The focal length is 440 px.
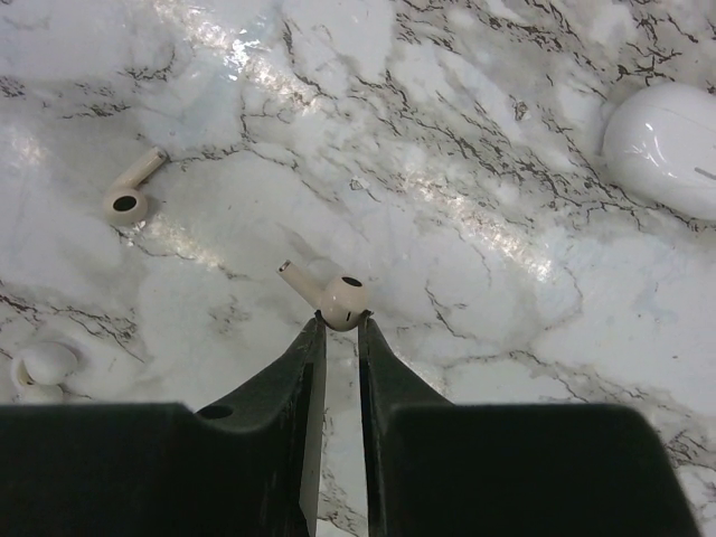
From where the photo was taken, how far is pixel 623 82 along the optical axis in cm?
17.1

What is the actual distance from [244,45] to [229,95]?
0.060 feet

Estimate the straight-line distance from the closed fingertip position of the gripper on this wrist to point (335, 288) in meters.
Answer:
0.014

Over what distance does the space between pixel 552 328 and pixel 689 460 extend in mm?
105

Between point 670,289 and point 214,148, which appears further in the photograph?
point 670,289

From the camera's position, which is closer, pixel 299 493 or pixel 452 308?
pixel 299 493

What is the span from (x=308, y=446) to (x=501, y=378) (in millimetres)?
126

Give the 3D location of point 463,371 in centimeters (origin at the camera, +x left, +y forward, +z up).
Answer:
(-4.5, 19.2, -4.4)

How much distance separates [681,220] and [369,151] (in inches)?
5.39

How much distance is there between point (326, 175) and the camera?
0.169 m

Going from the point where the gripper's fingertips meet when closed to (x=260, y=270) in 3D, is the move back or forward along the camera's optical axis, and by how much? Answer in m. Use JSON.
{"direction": "forward", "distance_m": 0.026}

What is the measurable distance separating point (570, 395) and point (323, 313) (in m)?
0.126

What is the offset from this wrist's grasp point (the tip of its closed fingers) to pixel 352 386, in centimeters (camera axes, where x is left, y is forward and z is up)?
(-0.3, 4.0, -3.0)

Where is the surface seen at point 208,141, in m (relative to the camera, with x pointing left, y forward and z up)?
(0.057, 0.163, 0.048)

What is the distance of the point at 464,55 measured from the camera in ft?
0.537

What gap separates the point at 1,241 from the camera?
16.4cm

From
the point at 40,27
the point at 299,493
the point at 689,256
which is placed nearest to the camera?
the point at 299,493

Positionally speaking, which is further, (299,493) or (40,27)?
(40,27)

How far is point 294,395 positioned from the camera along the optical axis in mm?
84

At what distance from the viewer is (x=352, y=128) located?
0.545 ft

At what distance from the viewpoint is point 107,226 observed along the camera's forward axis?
0.545 feet

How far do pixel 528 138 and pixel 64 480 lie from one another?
0.179 meters

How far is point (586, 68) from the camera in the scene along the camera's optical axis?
168 millimetres

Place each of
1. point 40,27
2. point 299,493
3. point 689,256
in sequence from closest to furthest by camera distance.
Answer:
1. point 299,493
2. point 40,27
3. point 689,256

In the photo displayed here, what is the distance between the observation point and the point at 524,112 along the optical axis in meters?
0.170

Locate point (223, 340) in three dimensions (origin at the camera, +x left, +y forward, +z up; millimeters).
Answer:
(57, 180, -29)

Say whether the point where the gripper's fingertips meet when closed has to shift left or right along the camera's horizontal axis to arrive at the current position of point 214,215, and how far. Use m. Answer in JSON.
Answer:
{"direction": "left", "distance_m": 0.050}
